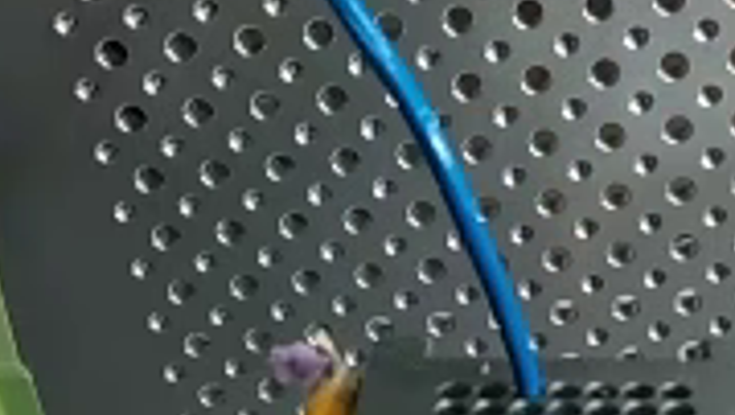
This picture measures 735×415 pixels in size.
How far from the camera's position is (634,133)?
1.184 ft

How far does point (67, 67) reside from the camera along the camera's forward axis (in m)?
0.376

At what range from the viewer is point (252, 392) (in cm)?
42.1

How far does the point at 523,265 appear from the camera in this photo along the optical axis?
1.266ft

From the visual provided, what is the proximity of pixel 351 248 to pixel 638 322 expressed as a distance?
0.095 metres

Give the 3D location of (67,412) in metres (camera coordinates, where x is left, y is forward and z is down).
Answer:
(0.100, 0.436, 0.069)

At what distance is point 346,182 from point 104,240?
8.0cm

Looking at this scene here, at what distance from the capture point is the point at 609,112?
1.179 feet

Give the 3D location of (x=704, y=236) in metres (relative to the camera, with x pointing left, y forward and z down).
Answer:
(-0.104, 0.373, 0.009)

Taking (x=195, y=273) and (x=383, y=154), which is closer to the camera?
(x=383, y=154)

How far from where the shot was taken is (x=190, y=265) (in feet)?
1.317

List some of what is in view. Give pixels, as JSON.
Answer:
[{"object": "cable", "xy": [355, 22]}]

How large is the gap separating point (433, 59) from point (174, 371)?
14.3cm

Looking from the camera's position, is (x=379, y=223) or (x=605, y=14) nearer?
(x=605, y=14)

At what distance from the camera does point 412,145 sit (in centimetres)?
37.7

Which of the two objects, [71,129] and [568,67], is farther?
[71,129]

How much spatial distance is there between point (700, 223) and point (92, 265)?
19.1cm

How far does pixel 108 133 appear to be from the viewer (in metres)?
0.384
